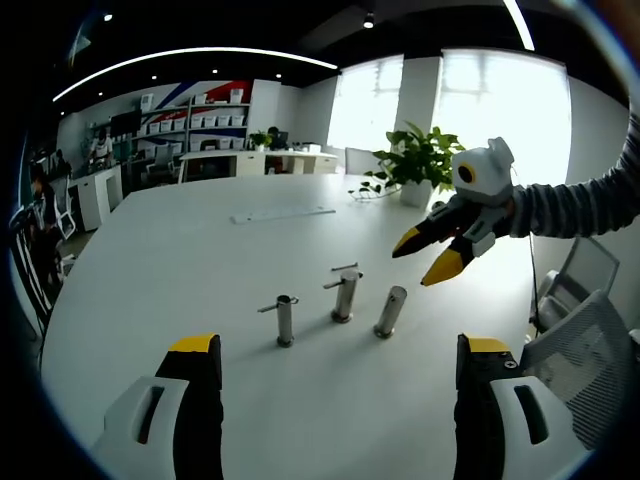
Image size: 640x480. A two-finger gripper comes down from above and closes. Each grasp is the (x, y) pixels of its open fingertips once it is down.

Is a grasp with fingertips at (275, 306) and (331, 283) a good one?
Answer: No

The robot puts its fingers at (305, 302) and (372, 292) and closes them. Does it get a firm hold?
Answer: Yes

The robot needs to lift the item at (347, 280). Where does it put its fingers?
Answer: [[335, 289], [355, 303]]

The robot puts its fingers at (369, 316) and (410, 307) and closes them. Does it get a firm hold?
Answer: Yes

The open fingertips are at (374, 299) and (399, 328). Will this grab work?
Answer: Yes

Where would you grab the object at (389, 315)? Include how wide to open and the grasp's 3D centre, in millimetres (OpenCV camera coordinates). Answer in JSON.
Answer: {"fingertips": [[383, 296], [399, 329]], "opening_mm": 54, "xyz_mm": [66, 76, 226]}

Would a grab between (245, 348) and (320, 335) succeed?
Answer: No

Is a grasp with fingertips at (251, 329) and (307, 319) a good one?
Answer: Yes

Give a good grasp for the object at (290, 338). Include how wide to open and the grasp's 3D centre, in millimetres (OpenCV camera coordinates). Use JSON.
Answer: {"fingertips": [[246, 324], [310, 317]], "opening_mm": 64, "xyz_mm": [-54, 76, 194]}

